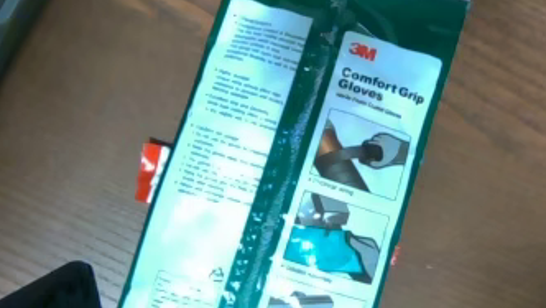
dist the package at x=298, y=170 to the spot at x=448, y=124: 10.1 cm
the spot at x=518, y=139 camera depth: 32.2 cm
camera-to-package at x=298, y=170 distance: 29.8 cm
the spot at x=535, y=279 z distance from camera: 31.9 cm
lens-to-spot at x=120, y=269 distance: 32.1 cm
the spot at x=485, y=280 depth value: 31.9 cm
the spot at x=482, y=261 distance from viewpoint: 32.0 cm
